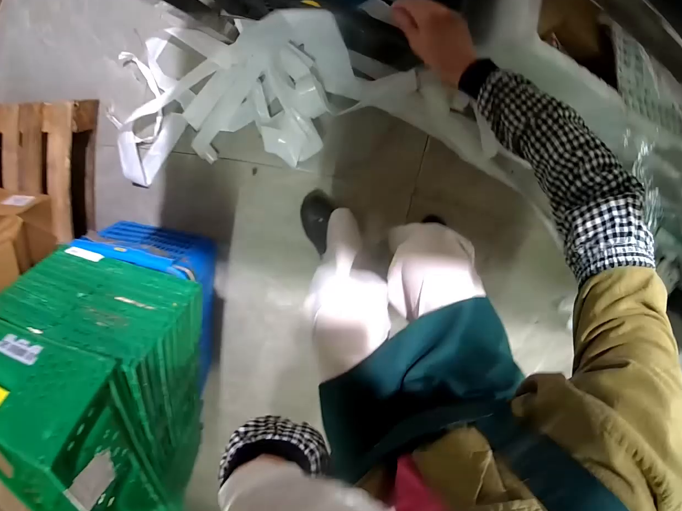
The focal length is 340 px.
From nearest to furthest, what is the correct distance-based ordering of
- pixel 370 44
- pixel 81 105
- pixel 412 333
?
pixel 412 333 → pixel 370 44 → pixel 81 105

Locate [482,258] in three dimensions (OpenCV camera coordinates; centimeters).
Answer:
(46.1, 1.0, 104.9)

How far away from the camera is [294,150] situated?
2.562 feet

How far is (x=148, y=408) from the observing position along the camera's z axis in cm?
47.6

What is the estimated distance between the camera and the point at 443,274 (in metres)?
0.526

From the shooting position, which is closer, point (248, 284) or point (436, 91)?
point (436, 91)

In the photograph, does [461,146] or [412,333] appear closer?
[412,333]

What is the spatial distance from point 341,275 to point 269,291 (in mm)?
562

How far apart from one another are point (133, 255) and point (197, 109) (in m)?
0.403

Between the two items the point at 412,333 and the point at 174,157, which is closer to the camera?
the point at 412,333

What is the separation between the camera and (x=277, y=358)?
1158mm

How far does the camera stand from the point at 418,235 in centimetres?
57.2

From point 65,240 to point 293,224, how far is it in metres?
0.716

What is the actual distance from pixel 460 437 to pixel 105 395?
0.449 m

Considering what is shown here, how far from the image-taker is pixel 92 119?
750 mm

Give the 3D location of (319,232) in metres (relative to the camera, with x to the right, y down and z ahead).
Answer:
(-0.058, -0.063, 0.916)

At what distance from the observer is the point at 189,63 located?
73.4 centimetres

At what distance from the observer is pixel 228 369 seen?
1183 mm

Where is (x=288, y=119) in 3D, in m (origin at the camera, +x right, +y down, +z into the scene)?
(-0.120, -0.316, 0.743)

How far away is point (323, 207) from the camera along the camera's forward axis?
0.896 meters

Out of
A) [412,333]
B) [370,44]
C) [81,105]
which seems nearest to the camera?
[412,333]

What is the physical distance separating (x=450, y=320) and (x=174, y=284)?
0.526m

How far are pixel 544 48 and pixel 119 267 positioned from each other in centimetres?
86.8
